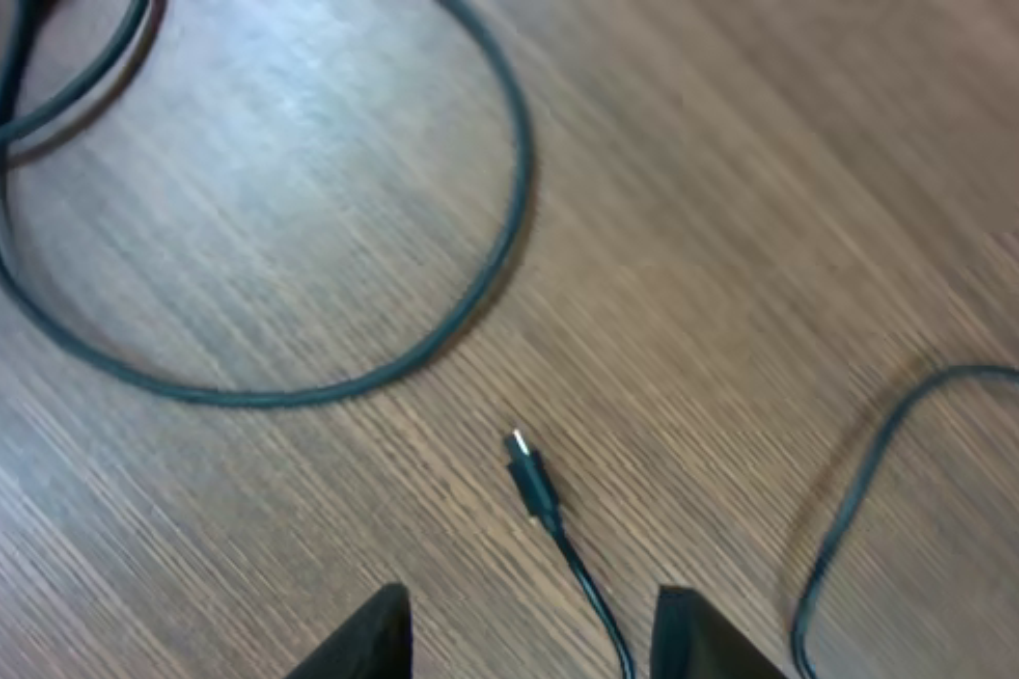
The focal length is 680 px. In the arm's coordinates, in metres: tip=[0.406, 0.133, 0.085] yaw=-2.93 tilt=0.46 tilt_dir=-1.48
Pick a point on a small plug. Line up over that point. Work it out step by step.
Small plug: pixel (530, 474)
Where the gripper would land: (525, 509)
Offset right in the picture ≈ 0.001 m
Offset up in the picture ≈ 0.009 m
Picture right, in the arm's axes = (cos(yaw), sin(yaw)) = (cos(-2.93), sin(-2.93)) = (-0.978, -0.210)
Picture up, in the arm's axes = (-sin(yaw), cos(yaw)) = (0.210, -0.978)
Move = offset right * picture right + offset up * picture up = 0.001 * (-0.978, -0.210) + 0.009 * (0.210, -0.978) = (0.001, -0.009) m
Goal = tip + move = (0.406, 0.133) + (0.001, -0.009) = (0.407, 0.124) m
Length of the move = sqrt(0.001^2 + (-0.009)^2) = 0.009 m
Lined up to begin with (within 0.02 m)? 0.009 < 0.02, so yes
